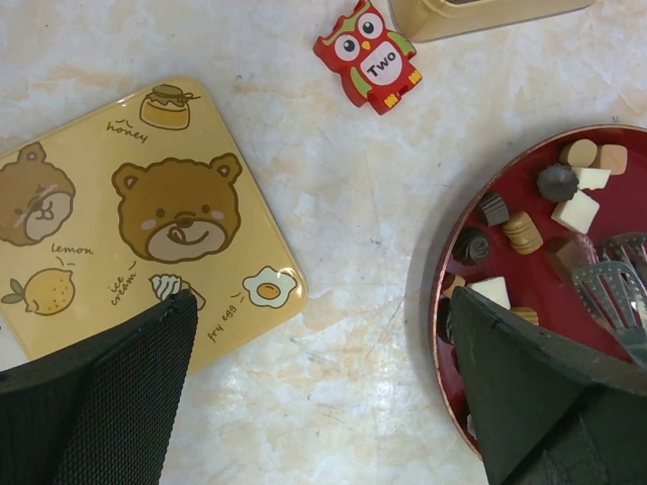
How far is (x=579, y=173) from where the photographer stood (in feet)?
1.090

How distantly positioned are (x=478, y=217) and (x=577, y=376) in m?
0.277

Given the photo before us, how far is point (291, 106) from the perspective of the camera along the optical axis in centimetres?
31.3

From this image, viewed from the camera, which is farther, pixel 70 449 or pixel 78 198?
pixel 78 198

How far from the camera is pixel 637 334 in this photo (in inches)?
12.38

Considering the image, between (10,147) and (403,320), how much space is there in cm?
29.8

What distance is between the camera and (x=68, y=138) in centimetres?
27.4

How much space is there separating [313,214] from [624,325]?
0.797ft

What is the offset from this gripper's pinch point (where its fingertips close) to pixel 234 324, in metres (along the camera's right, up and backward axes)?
(-0.062, -0.038, -0.154)

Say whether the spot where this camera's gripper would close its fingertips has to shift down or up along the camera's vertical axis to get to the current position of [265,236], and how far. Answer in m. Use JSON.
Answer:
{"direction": "up", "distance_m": 0.023}

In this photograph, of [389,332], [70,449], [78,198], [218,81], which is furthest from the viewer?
[389,332]

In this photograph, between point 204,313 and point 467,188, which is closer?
point 204,313

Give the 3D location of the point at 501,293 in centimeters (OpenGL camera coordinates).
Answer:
(13.5, -3.9, -33.0)

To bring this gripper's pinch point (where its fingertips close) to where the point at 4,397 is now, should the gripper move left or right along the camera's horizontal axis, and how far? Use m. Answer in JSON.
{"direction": "left", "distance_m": 0.044}

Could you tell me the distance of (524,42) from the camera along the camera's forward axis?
13.53 inches

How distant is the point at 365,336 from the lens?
1.098 ft

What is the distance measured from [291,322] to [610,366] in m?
0.256

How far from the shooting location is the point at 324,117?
31.8cm

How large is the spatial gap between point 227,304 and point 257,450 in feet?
0.380

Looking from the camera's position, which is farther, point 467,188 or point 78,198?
point 467,188

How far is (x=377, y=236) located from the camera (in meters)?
0.331

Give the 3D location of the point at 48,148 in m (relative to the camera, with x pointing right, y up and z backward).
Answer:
(-0.173, 0.059, -0.272)

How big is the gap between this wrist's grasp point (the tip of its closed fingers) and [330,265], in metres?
0.177

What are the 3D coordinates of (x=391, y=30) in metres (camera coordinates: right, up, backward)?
(0.048, 0.148, -0.304)

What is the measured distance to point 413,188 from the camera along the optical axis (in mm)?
334

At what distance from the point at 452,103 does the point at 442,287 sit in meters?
0.142

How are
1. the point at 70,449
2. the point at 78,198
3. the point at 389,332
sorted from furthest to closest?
the point at 389,332 > the point at 78,198 > the point at 70,449
